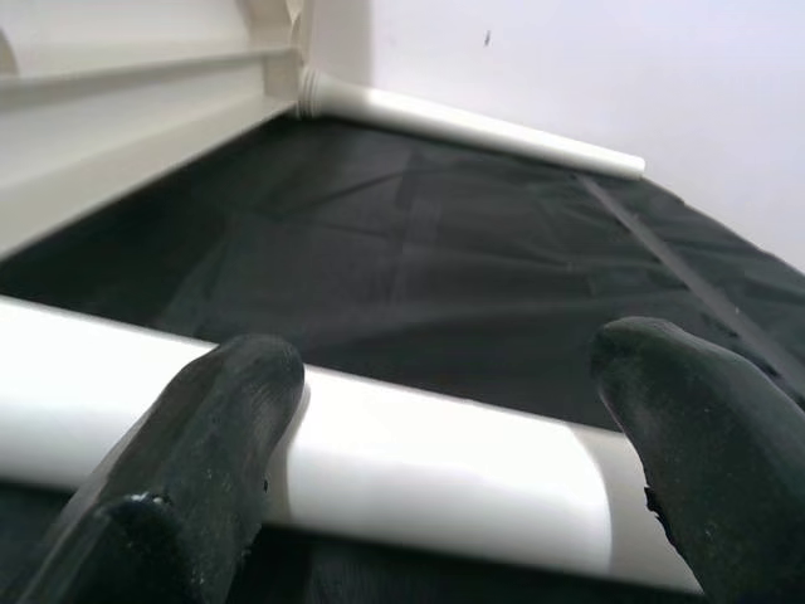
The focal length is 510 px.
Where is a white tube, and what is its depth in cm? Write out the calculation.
Location: (325, 95)
Edges: (301, 90), (628, 178)
Apparent size = √((628 - 301)² + (178 - 90)²) = 339 px
True size ≈ 34.5 cm
Depth = focal length · true size / apparent size = 510 · 34.5 / 339 = 51.9 cm
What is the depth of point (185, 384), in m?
0.071
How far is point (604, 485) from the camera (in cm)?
10.1
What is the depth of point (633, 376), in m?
0.088
